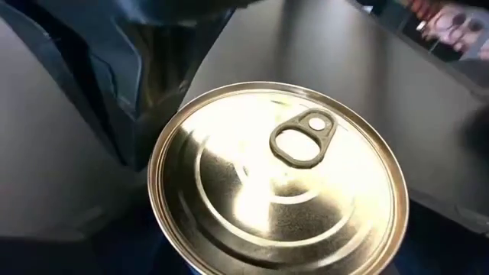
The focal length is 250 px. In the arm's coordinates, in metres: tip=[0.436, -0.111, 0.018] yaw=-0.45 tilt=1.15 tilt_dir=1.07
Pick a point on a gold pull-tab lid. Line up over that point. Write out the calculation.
Gold pull-tab lid: pixel (278, 179)
Going straight down, the gripper lands at: (269, 183)
Offset right in the image ≈ -0.002 m
Offset up in the image ≈ -0.014 m
Image right, in the arm's axes = (cos(yaw), sin(yaw)) = (cos(-0.45), sin(-0.45)) = (0.900, -0.435)
Image up, in the arm's axes = (-sin(yaw), cos(yaw)) = (0.435, 0.900)
Move = offset right * image right + offset up * image up = -0.002 * (0.900, -0.435) + (-0.014) * (0.435, 0.900) = (-0.008, -0.012) m
Target = tip + move = (0.436, -0.111) + (-0.008, -0.012) = (0.428, -0.123) m
Distance to move = sqrt((-0.008)^2 + (-0.012)^2) = 0.014 m
Lined up to begin with (within 0.02 m)? 0.014 < 0.02, so yes
